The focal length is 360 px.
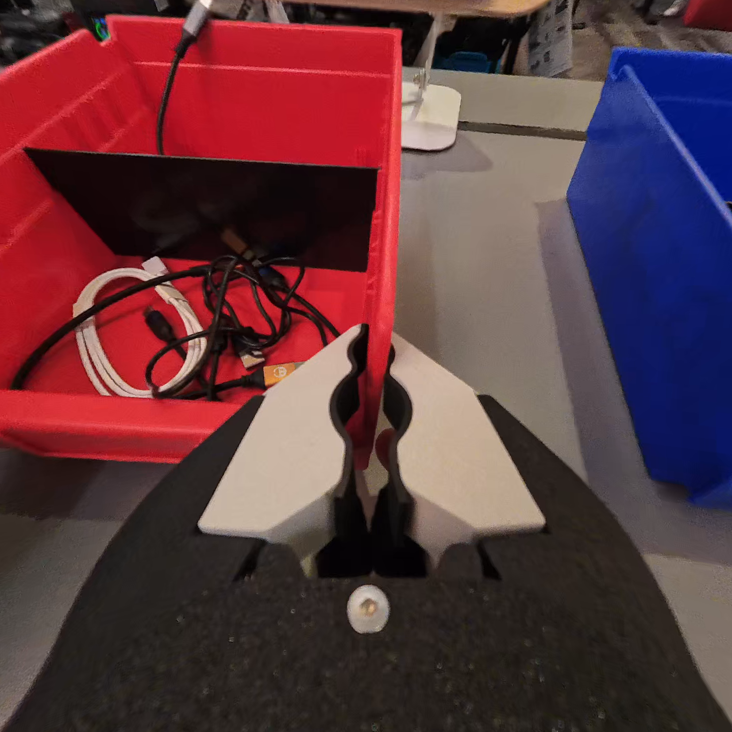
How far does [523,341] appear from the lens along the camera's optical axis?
232 mm

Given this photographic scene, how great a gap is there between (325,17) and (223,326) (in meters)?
1.813

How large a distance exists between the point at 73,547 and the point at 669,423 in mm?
284

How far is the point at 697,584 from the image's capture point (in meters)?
0.156

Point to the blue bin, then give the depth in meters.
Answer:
(667, 306), 0.172 meters

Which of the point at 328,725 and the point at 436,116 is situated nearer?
the point at 328,725

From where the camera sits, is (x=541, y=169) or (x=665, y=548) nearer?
(x=665, y=548)

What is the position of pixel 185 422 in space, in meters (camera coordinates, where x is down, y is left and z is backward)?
(0.020, 0.066, -0.133)

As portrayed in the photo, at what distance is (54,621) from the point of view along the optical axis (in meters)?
0.153

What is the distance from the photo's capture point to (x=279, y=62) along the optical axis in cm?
26.4

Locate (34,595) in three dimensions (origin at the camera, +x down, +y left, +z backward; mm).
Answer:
(98, 142, -158)

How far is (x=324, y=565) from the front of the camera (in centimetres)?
15.7

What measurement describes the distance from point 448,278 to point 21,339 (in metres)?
0.265

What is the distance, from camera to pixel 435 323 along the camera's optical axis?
24.1cm

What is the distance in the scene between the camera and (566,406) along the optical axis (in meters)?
0.206

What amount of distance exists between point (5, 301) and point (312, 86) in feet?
0.810

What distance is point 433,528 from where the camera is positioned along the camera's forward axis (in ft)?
0.223

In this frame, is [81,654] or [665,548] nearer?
[81,654]
